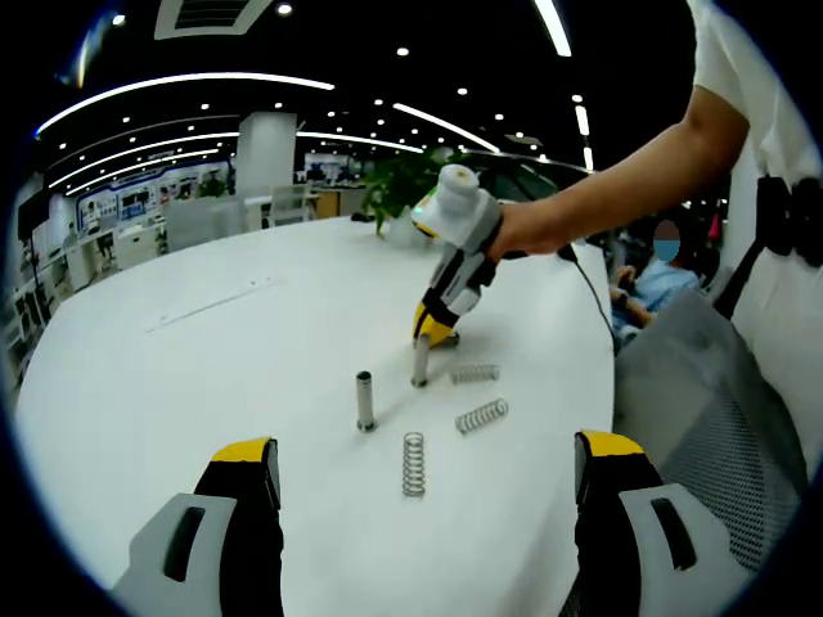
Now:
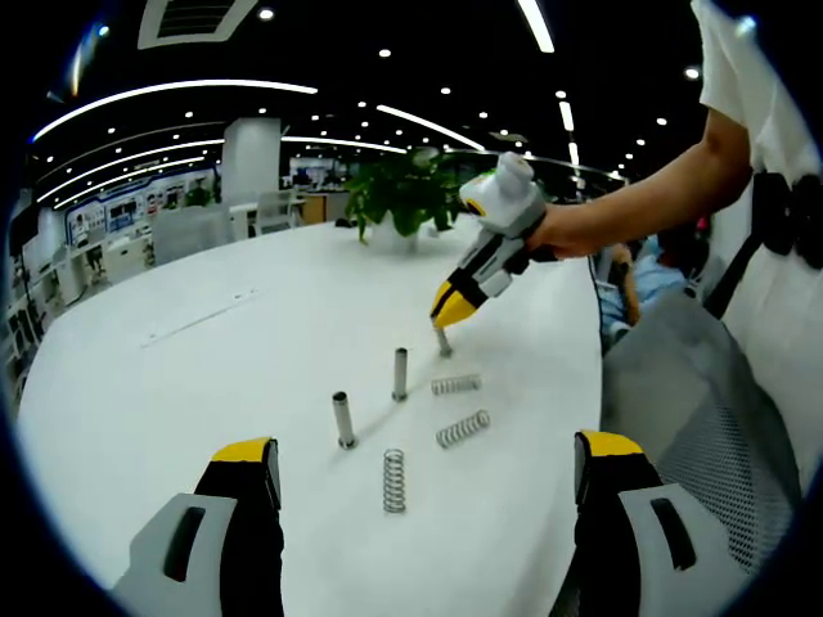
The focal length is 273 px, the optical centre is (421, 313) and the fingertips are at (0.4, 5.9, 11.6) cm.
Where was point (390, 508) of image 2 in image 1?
[408, 492]
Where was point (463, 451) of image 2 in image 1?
[481, 438]
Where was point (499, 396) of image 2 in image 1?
[515, 388]
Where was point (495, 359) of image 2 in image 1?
[510, 352]
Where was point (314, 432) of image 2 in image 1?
[331, 416]
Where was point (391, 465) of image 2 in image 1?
[411, 449]
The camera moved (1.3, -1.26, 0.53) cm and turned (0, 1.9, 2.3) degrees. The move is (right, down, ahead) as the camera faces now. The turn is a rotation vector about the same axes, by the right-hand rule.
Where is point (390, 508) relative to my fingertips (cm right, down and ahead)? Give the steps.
In image 1: (408, 492)
Lens distortion: too large to triangulate
Depth ≈ 16.4 cm
Right of the camera ≈ -2.3 cm
Down from the camera ≈ 14.5 cm
From the fingertips = (right, down, depth) - fingertips = (-2.3, 14.5, 16.4) - (0.4, 5.9, 11.6) = (-2.7, 8.6, 4.8) cm
Between the fingers? no
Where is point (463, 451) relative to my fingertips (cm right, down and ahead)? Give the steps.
In image 1: (481, 438)
Lens distortion: too large to triangulate
Depth ≈ 21.8 cm
Right of the camera ≈ 3.7 cm
Down from the camera ≈ 12.3 cm
From the fingertips = (right, down, depth) - fingertips = (3.7, 12.3, 21.8) - (0.4, 5.9, 11.6) = (3.3, 6.4, 10.2) cm
Between the fingers? no
